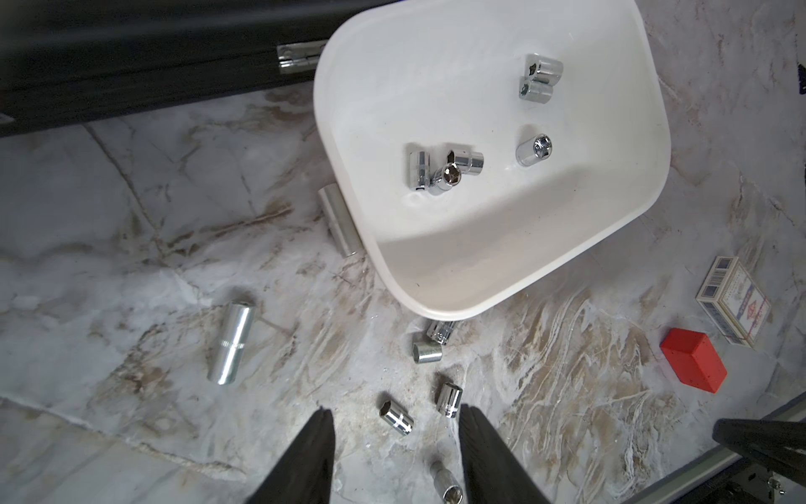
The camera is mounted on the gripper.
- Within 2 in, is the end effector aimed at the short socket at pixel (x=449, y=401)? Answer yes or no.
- no
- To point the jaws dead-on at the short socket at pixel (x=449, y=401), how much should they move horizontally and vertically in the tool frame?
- The gripper should go 0.039 m right and 0.102 m down.
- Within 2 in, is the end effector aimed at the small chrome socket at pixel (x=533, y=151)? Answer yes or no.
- no
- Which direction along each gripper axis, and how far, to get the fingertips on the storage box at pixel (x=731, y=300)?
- Measured from the fingertips in the end effector's frame, the storage box at pixel (x=731, y=300) lies 0.372 m right, 0.089 m down and 0.201 m forward.
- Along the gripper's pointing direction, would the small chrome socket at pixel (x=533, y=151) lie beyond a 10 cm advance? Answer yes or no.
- yes
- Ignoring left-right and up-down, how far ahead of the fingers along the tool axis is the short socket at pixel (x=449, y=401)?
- Approximately 0.088 m.
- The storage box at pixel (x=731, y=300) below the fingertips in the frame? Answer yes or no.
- No.
